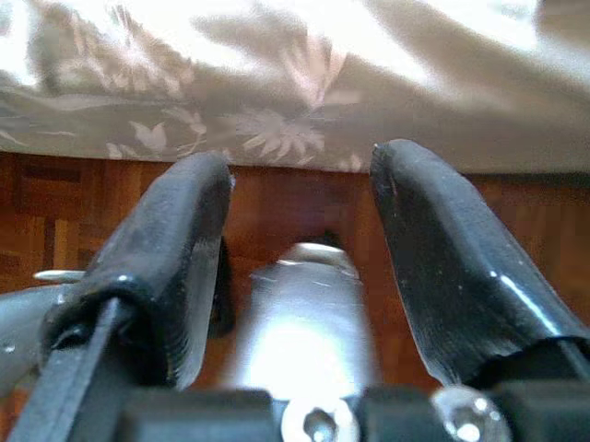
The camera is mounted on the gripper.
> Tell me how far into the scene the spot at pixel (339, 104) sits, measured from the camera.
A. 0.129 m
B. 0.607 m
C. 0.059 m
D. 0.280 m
D
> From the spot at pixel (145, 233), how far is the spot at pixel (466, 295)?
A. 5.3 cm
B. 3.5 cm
A
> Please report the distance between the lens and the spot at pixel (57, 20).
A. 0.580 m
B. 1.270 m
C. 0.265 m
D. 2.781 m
C
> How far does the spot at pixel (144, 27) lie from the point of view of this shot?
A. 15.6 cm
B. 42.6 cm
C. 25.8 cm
C
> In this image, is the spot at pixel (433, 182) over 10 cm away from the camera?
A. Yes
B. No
B
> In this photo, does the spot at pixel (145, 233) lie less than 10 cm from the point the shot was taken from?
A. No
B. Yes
B
